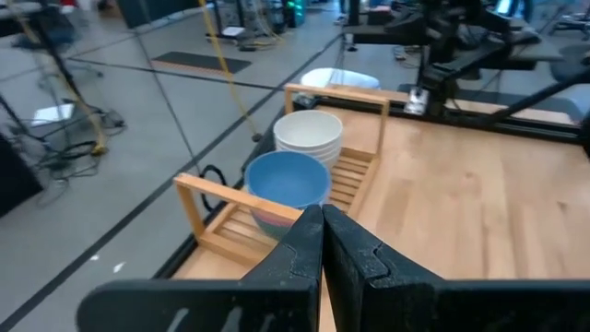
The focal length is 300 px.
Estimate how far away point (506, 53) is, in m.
0.903
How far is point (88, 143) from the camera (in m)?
2.403
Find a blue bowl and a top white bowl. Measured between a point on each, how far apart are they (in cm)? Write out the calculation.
Blue bowl: pixel (288, 176), depth ≈ 56.9 cm
Top white bowl: pixel (306, 129), depth ≈ 70.2 cm
Offset in the image plane ≈ 11.4 cm
Depth offset = 70.2 - 56.9 = 13.3 cm
Straight-line distance = √(offset in the image plane² + depth offset²) = √(11.4² + 13.3²) = 17.5 cm
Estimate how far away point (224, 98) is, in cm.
298.2
